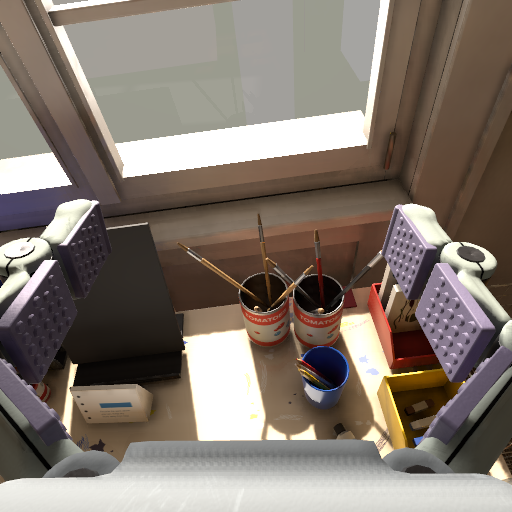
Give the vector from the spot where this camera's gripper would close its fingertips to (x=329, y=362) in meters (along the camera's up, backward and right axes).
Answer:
(-0.204, -0.523, 0.136)

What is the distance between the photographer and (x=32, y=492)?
0.149ft

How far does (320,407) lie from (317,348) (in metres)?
0.116

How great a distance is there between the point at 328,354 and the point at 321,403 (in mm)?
84

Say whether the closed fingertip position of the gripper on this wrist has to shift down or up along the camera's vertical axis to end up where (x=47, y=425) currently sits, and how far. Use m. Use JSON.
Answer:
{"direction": "down", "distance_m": 0.042}

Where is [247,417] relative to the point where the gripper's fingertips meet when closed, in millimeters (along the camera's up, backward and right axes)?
(-306, -530, -13)

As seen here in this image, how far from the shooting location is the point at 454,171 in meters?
0.791

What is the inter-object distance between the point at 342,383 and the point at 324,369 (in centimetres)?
9.8

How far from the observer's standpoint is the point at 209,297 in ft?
3.667

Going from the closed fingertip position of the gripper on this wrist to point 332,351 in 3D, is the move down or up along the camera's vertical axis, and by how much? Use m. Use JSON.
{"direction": "down", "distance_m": 0.176}

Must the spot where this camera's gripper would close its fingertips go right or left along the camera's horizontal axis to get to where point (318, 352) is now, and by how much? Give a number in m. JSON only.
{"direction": "right", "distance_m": 0.112}

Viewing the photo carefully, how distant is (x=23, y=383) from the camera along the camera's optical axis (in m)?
0.073

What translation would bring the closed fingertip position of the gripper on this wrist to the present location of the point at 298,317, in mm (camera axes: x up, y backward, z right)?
(-126, -545, 82)

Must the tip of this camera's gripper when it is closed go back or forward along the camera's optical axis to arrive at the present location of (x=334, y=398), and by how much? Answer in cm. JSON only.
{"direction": "forward", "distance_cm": 48.1}

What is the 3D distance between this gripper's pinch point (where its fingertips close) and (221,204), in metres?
0.768

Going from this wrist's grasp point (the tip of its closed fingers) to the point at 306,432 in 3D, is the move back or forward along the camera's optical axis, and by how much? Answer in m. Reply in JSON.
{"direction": "forward", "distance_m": 0.504}

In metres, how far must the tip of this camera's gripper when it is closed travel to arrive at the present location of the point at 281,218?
0.709

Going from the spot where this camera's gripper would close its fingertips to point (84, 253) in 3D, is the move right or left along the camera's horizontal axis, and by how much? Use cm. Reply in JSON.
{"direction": "left", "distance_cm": 5.3}

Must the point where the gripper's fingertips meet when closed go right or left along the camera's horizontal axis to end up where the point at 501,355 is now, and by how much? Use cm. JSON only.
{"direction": "right", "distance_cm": 5.7}

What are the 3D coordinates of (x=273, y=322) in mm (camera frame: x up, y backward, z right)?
(-124, -685, 33)
